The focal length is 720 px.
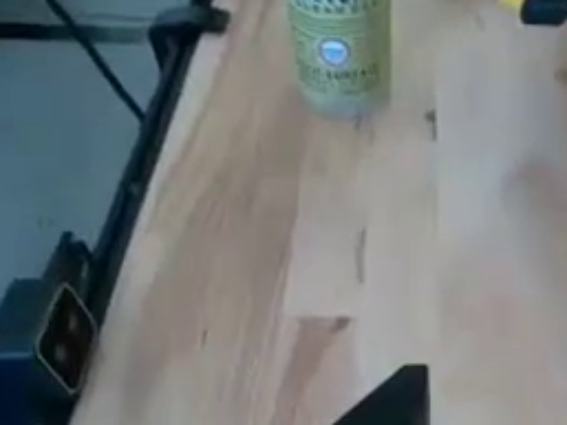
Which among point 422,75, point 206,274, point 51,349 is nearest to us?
point 51,349

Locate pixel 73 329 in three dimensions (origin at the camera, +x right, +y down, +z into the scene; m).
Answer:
(-0.101, 0.059, 0.381)

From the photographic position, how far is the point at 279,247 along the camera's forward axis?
0.442 meters

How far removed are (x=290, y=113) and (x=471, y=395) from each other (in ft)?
0.837

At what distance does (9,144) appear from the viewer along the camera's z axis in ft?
5.553

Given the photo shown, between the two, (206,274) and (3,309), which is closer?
(3,309)

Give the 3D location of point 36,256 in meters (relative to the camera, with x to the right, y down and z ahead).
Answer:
(-0.446, 0.087, 1.464)

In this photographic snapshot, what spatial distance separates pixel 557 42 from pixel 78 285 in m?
0.400

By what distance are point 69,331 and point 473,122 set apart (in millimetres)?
295

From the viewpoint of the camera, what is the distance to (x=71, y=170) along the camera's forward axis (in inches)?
63.69

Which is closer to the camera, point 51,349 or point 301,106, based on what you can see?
point 51,349

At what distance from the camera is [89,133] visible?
5.563 feet

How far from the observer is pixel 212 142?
516mm

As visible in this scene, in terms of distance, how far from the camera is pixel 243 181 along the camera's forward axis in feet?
1.591

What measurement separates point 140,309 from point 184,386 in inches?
2.33

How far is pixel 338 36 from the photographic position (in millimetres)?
472

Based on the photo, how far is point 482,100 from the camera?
1.700 ft

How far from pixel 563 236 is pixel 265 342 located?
0.191 metres

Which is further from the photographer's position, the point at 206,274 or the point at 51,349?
the point at 206,274

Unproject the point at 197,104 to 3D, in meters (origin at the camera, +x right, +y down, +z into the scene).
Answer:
(-0.057, -0.076, 0.546)

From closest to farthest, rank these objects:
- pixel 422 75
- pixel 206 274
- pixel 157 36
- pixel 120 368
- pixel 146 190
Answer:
pixel 120 368 < pixel 206 274 < pixel 146 190 < pixel 422 75 < pixel 157 36

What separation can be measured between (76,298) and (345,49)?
0.227m

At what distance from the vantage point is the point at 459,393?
35.6 cm
